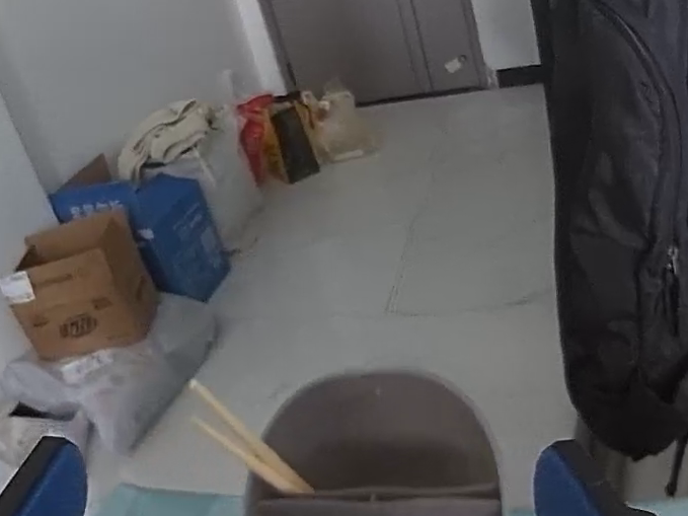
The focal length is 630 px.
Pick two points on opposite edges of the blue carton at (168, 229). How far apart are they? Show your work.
Real size ≈ 45.6 cm
Edge pixels: (83, 170), (227, 270)
Size in pixels = √((227 - 83)² + (270 - 170)²) = 175 px
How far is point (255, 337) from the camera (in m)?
1.351
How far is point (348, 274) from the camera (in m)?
1.471
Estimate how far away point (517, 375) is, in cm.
103.6
